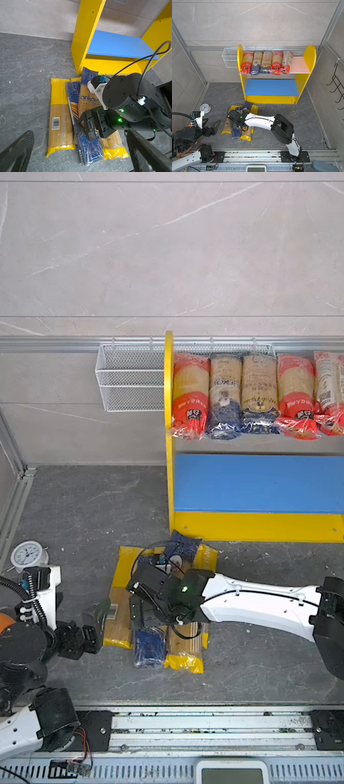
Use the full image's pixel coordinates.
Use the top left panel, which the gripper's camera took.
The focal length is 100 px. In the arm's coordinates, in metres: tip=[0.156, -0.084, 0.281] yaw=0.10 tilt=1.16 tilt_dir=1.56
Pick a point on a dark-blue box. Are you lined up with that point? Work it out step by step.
Dark-blue box: pixel (86, 148)
Spot straight below the gripper: (57, 156)
Gap right in the picture: about 0.079 m
Gap up in the picture: about 0.016 m
Picture right, in the arm's axes = (cos(yaw), sin(yaw)) = (cos(0.10), sin(0.10)) = (0.995, 0.100)
Picture up, in the arm's axes = (-sin(yaw), cos(yaw)) = (-0.100, 0.995)
Move = gap right * picture right + gap up * picture up = 0.079 * (0.995, 0.100) + 0.016 * (-0.100, 0.995) = (0.077, 0.024) m
New position = tip + move = (0.156, -0.084) + (0.077, 0.024) = (0.233, -0.060) m
Length of the move = sqrt(0.077^2 + 0.024^2) = 0.081 m
Lined up (within 0.02 m)? 0.081 >= 0.02, so no
